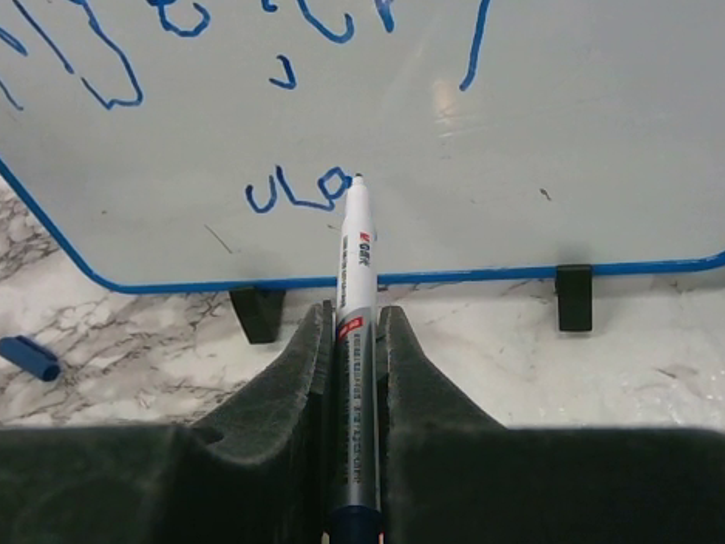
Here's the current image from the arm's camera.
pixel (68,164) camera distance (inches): 10.0
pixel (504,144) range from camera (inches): 8.0
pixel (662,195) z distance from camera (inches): 8.0
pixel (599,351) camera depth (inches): 9.5
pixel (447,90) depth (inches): 7.6
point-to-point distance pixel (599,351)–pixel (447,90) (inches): 4.9
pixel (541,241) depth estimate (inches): 9.1
